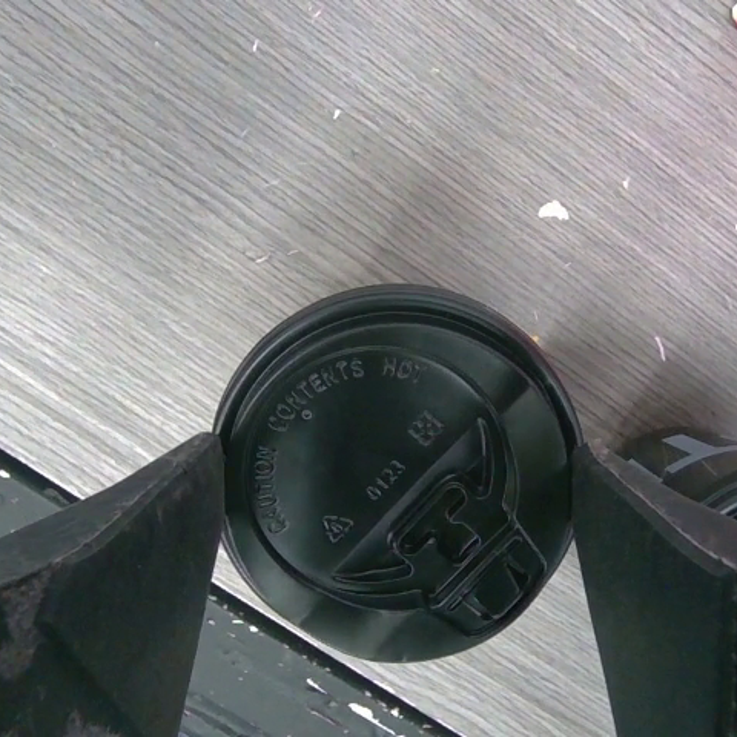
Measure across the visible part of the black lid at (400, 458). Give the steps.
True span ≈ 8.7 cm
Endpoints: (389, 285), (413, 659)
Span in pixels = √((413 − 389)² + (659 − 285)²) = 375 px
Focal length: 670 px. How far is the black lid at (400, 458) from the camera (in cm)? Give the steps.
Depth = focal length × true span / span in pixels = 670 × 8.7 / 375 = 15.5 cm
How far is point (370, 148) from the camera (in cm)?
23.1
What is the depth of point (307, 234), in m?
0.24
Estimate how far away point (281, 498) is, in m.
0.15
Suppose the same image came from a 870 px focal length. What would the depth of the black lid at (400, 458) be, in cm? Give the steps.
Depth = focal length × true span / span in pixels = 870 × 8.7 / 375 = 20.2 cm
